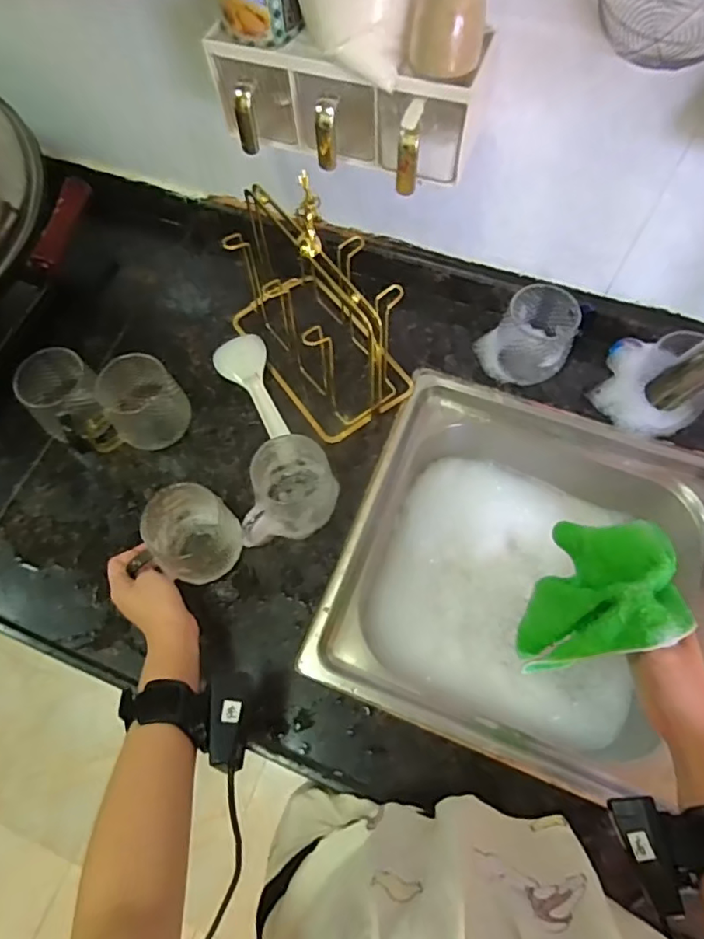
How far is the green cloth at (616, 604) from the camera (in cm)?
50.8
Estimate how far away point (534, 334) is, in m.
0.639
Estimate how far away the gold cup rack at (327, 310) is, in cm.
63.4
